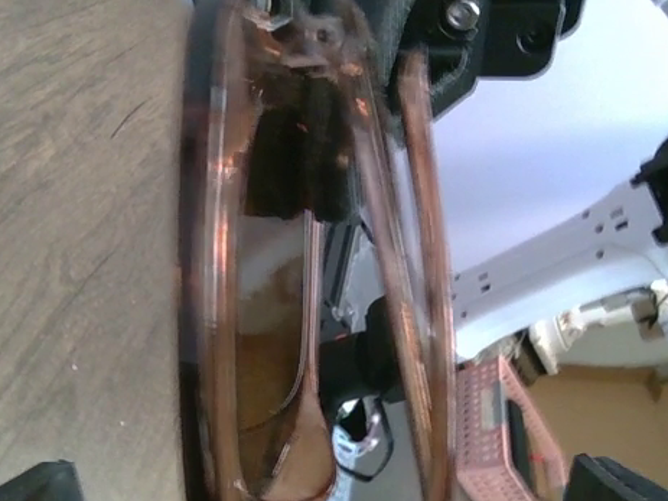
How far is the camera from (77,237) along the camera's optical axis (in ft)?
1.271

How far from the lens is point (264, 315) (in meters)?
0.073

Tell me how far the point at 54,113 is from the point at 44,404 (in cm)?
21.3

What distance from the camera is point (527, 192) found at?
750 millimetres

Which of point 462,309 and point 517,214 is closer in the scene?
point 462,309

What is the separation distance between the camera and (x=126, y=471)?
35.0 cm

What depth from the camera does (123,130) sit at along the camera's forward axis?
0.467m

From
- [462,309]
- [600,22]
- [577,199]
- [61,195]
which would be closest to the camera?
[61,195]

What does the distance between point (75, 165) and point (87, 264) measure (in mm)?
78

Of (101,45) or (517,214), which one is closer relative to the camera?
(101,45)

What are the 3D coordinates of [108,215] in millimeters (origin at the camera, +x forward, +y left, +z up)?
(420, 168, 26)

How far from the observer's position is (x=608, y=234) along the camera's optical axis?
1.300ft

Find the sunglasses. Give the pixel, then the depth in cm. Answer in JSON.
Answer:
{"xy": [271, 312], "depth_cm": 7.4}

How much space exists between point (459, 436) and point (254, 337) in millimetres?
826

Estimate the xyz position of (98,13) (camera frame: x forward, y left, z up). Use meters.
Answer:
(0.495, 0.204, 0.204)

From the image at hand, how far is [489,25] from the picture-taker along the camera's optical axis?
5.30 inches

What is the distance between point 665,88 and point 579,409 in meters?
2.404

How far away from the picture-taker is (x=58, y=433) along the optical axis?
0.322m
